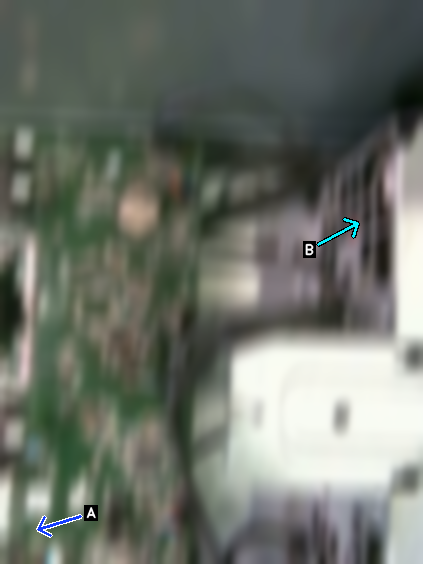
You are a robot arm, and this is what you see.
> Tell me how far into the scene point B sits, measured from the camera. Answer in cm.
18.6 cm.
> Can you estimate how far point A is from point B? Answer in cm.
20.7 cm.
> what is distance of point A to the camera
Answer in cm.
21.4 cm.
